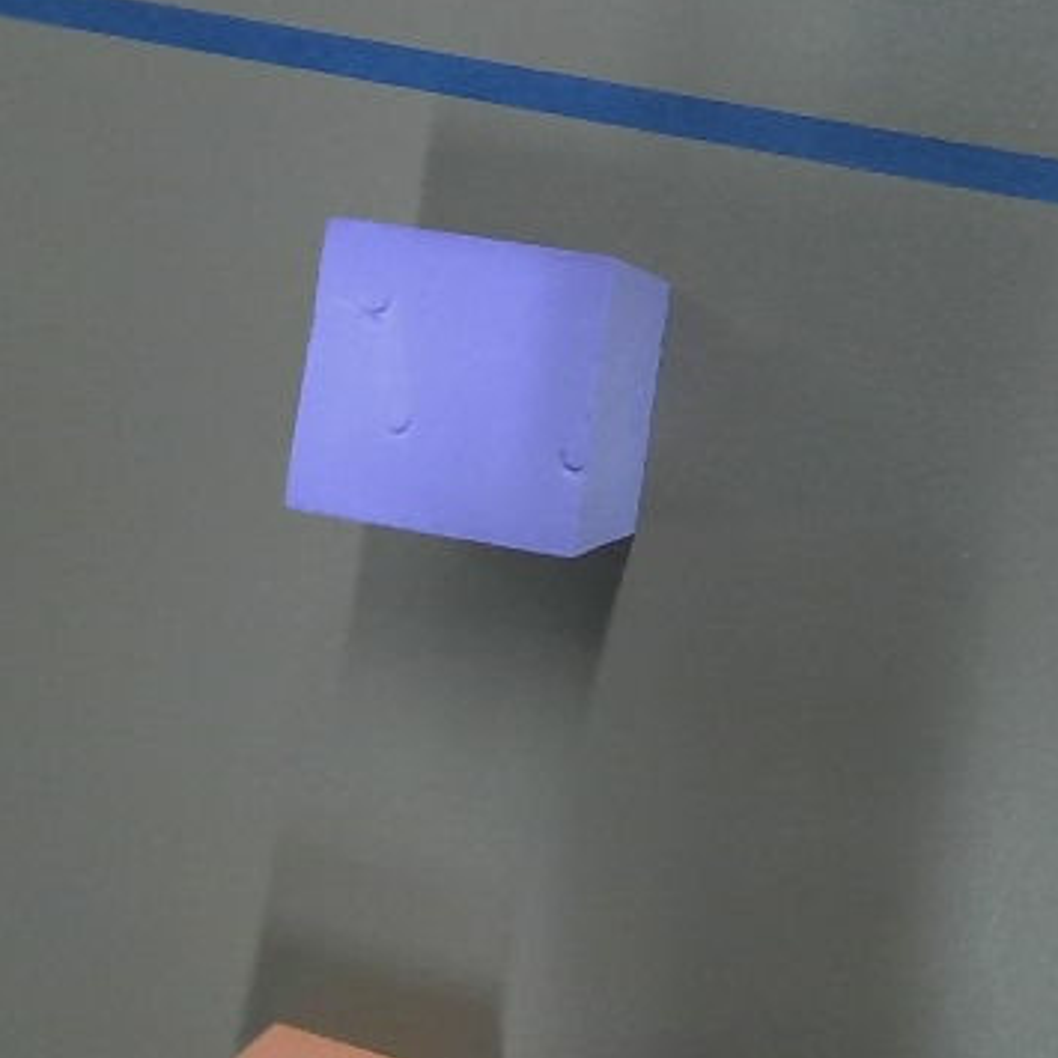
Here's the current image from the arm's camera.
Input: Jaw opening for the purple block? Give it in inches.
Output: Somewhere near 3.0 inches.
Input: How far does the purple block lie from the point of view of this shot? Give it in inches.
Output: The depth is 10.9 inches.
